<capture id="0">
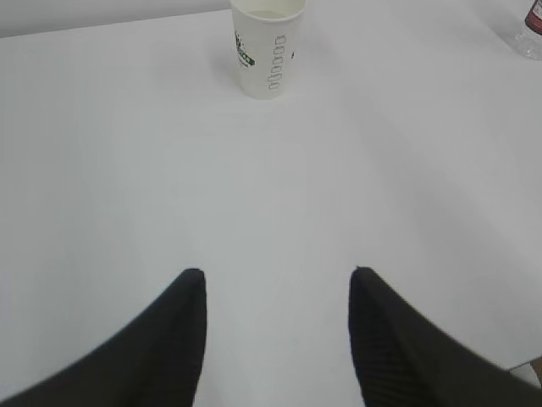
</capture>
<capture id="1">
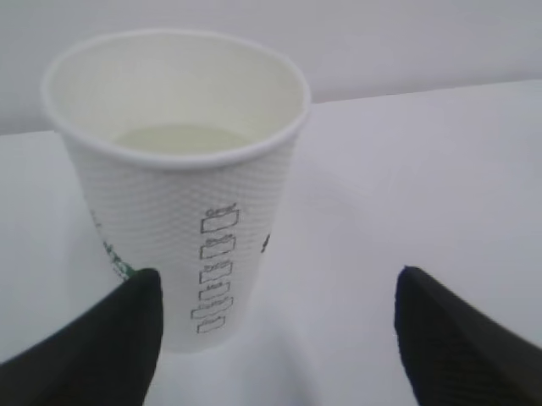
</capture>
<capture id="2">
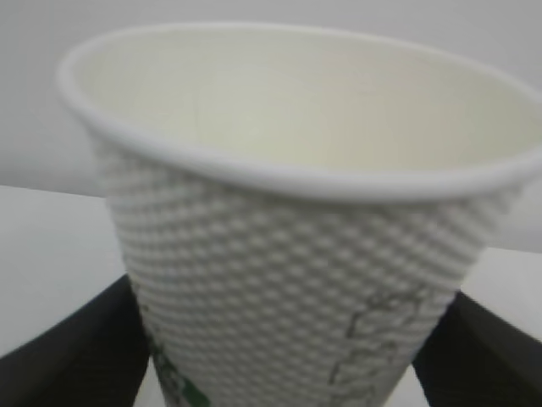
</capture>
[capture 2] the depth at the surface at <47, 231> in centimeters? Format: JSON {"answer_cm": 21.9}
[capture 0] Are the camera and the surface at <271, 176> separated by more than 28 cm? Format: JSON {"answer": true}
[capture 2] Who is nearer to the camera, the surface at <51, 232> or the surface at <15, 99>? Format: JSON {"answer": "surface at <51, 232>"}
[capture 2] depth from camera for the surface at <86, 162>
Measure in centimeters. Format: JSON {"answer_cm": 28.3}
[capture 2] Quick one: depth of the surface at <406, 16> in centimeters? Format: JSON {"answer_cm": 21.4}
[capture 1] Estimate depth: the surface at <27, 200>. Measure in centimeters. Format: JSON {"answer_cm": 25.9}
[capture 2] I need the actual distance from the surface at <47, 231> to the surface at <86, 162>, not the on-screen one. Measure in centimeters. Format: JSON {"answer_cm": 7.5}
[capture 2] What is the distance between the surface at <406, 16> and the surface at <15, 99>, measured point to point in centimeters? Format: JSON {"answer_cm": 23.7}
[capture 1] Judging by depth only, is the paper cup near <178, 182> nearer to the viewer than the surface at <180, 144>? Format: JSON {"answer": true}
